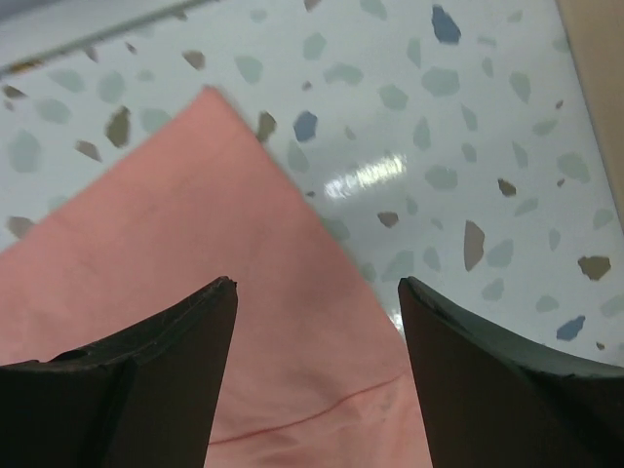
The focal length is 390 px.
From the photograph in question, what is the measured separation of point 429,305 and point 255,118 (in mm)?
135

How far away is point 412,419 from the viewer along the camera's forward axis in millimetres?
223

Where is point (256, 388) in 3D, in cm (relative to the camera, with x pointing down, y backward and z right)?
(8.4, -21.5, -3.5)

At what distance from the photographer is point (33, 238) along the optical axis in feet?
0.65

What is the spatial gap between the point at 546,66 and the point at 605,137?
0.05 m

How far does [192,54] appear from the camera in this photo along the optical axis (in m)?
0.19

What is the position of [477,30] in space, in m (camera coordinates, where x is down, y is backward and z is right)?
(-0.110, -0.199, 0.083)

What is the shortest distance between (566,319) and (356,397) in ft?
0.43

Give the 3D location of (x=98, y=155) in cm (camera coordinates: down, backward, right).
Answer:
(-4.3, -19.5, -11.3)

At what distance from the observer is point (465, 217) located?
0.21 m

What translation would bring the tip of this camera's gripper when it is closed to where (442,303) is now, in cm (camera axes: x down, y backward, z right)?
(0.1, 3.7, 3.7)

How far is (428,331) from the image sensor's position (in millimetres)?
112

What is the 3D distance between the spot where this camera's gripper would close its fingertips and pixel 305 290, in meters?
0.06

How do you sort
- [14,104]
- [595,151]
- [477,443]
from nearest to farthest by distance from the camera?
1. [477,443]
2. [14,104]
3. [595,151]

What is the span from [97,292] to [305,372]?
12.1cm

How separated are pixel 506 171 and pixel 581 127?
4.8cm

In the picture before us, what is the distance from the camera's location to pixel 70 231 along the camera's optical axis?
197mm

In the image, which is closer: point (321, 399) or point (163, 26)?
point (163, 26)

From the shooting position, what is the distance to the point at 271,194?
0.663ft

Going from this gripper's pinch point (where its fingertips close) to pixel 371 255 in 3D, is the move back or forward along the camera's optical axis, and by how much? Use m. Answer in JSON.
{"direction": "forward", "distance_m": 0.061}

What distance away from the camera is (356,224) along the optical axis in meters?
0.21

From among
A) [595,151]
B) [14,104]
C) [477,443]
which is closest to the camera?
[477,443]

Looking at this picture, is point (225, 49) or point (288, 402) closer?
point (225, 49)

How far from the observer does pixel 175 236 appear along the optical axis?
0.20 meters

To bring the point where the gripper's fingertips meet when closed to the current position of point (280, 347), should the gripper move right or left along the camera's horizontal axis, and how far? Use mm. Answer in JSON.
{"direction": "left", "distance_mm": 20}

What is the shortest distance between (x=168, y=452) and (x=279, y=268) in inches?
5.00
